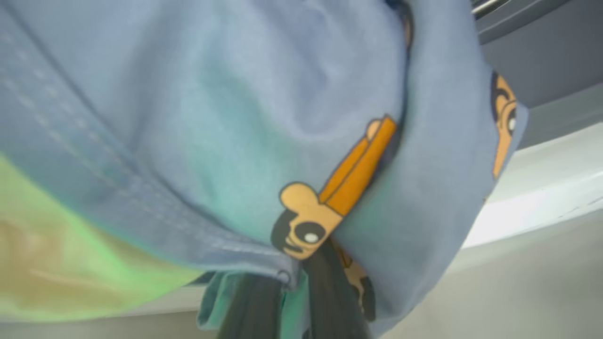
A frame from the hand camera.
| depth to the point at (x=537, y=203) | 12.2 cm |
